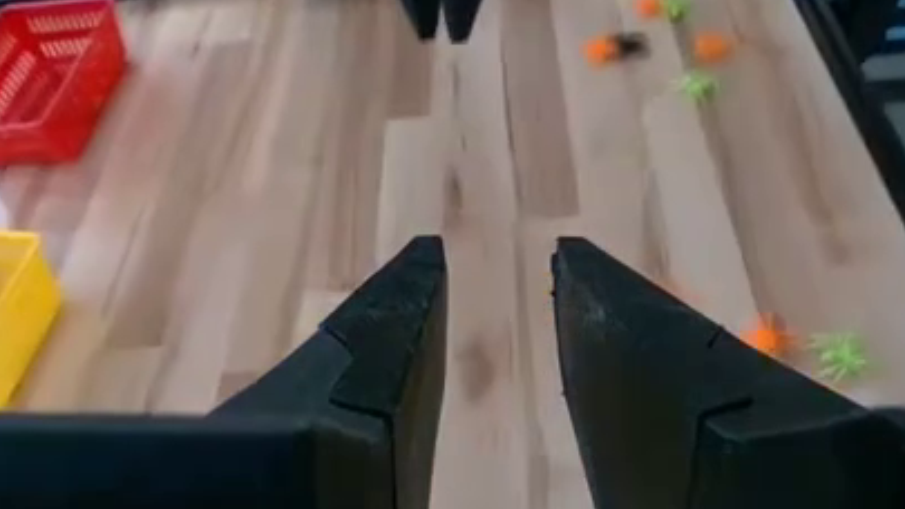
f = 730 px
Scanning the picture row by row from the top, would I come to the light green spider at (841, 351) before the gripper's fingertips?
no
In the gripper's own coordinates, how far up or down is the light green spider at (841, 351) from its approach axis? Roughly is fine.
17 cm down
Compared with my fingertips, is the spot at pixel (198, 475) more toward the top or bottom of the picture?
bottom
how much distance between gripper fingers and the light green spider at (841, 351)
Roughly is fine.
about 34 cm
